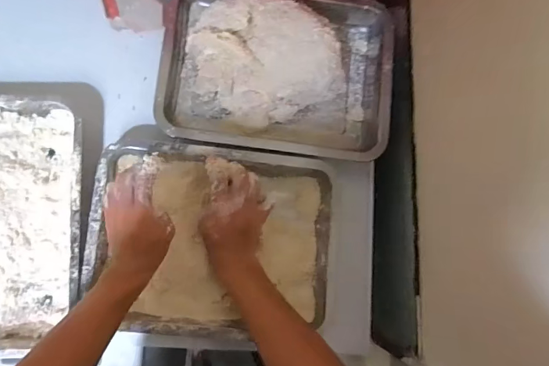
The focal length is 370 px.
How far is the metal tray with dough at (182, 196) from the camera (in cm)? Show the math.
Edges: (86, 237), (329, 237)
Actual size ≈ 35.3 cm
Apparent size = 329 − 86 = 243 px
Distance = focal length × actual size ÷ apparent size = 370 × 35.3 ÷ 243 = 53.7 cm
